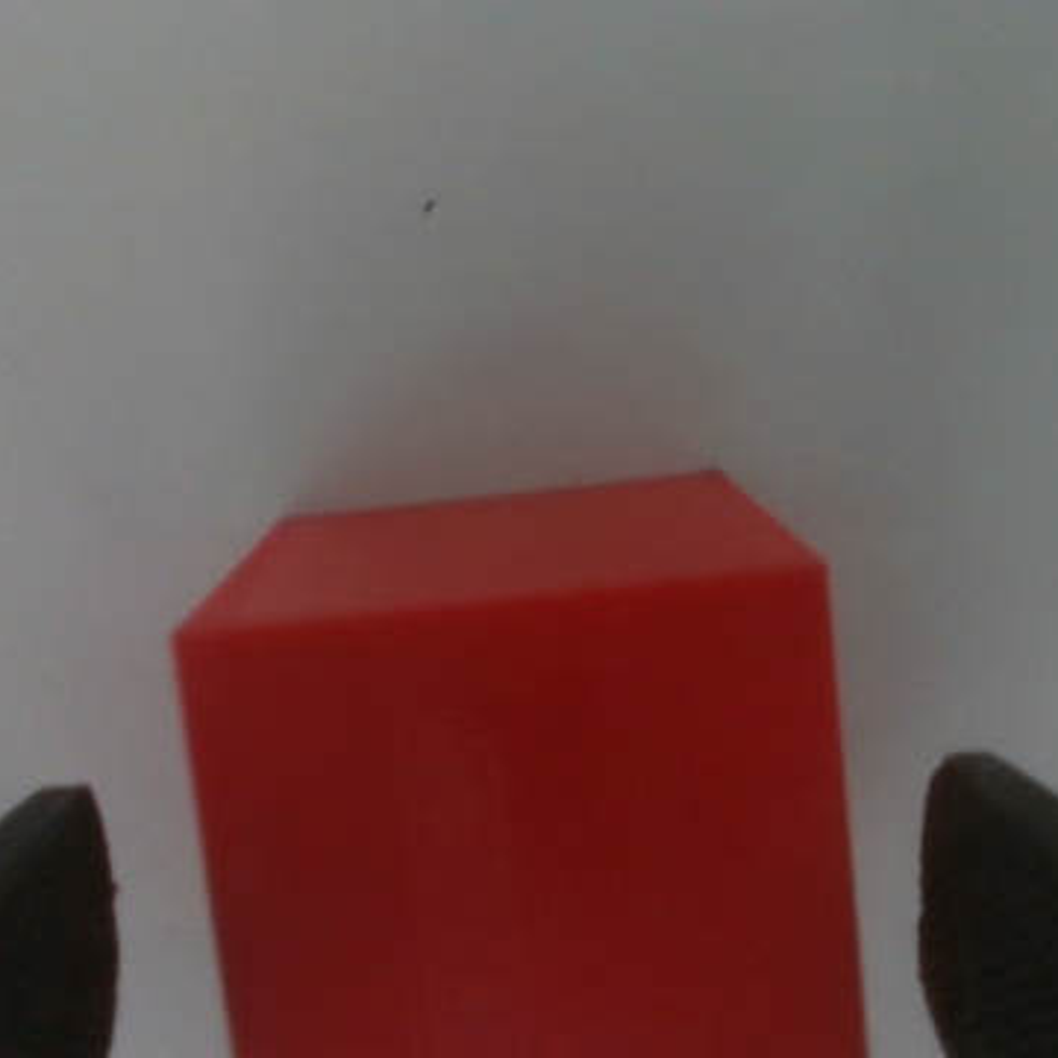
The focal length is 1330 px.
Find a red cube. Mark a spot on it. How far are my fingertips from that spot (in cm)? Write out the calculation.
Where the fingertips would meet: pixel (544, 855), depth ≈ 11.9 cm
Red cube: pixel (518, 777), depth ≈ 10.7 cm
Ahead = object depth - fingertip depth = 10.7 - 11.9 = -1.2 cm
Right of the fingertips ≈ -0.2 cm
Down from the fingertips ≈ -0.9 cm
Distance = √(ahead² + right² + down²) = √((-1.2)² + (-0.2)² + (-0.9)²) = 1.5 cm
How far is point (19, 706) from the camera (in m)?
0.162
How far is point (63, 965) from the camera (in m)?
0.104
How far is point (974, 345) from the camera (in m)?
0.153
